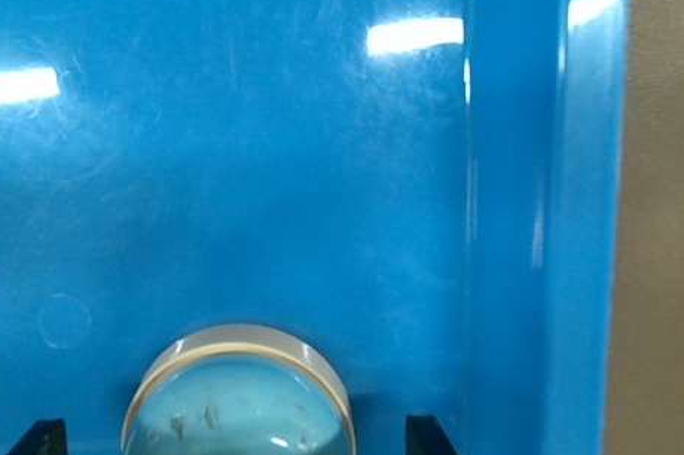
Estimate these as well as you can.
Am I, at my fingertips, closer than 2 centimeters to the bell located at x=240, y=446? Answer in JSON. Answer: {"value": false}
